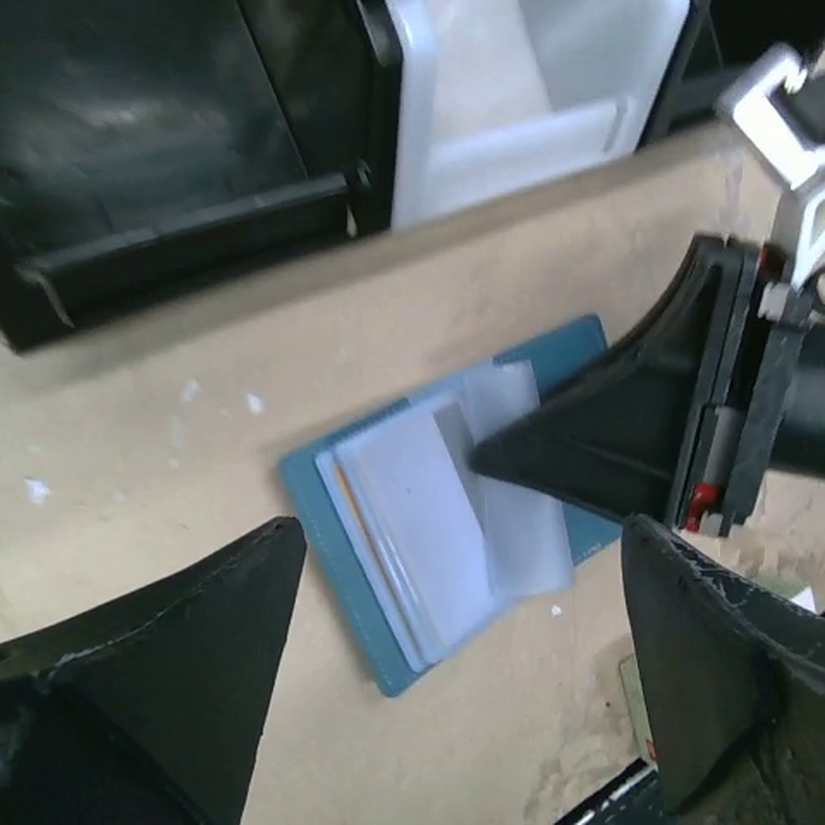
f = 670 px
Input: How far forward must the end effector still travel before its fingertips draw even with the blue stitched bifold card holder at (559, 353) (centimeters)? Just the number.
Output: 14.3
Input: Relative to my gripper, is the blue stitched bifold card holder on the left or the right?
Output: right
